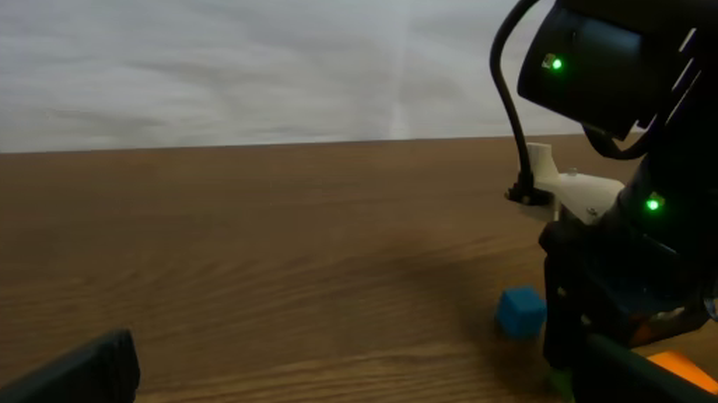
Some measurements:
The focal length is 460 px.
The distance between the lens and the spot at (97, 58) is 518 millimeters.
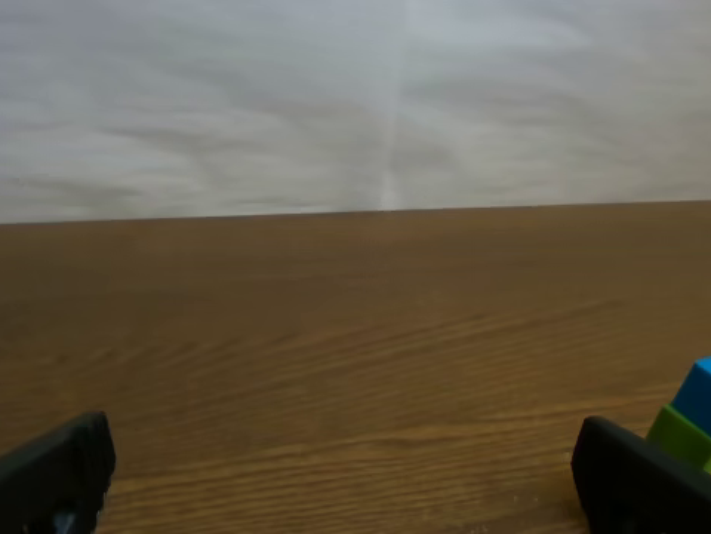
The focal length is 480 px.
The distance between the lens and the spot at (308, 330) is 423 millimeters.
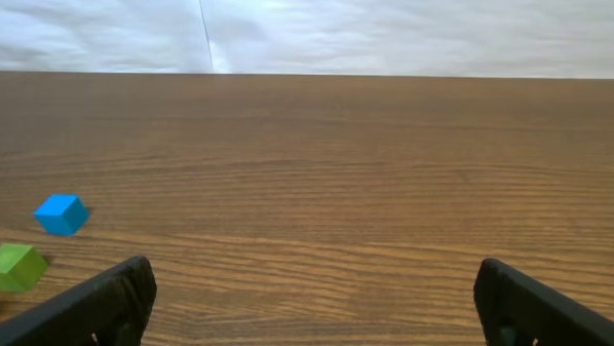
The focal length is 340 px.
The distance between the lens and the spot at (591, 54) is 536 millimeters.
